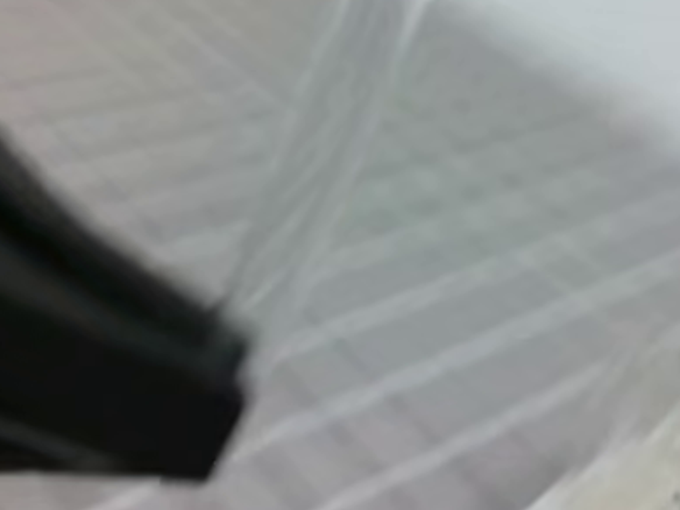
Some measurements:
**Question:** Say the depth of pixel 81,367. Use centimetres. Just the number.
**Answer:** 18.8

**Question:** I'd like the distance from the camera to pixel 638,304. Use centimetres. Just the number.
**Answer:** 63.9

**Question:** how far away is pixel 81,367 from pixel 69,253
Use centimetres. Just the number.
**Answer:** 2.1

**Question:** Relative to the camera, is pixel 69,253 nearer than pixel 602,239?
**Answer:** Yep.

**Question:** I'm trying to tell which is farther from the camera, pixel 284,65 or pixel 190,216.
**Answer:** pixel 284,65

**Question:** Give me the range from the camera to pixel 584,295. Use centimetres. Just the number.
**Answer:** 63.6

